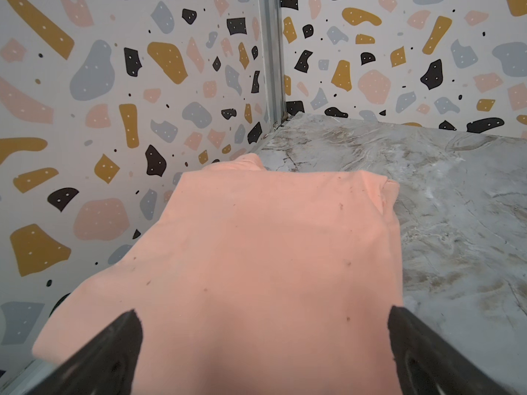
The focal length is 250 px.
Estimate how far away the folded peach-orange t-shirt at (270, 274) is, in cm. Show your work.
True size: about 23.3 cm
Endpoints: (96, 274), (402, 274)
Size in the image = 402 - 96 = 306 px
Depth = focal length * true size / size in the image = 250 * 23.3 / 306 = 19.0 cm
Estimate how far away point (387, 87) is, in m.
0.46
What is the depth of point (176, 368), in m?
0.15
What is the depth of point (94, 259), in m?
0.29
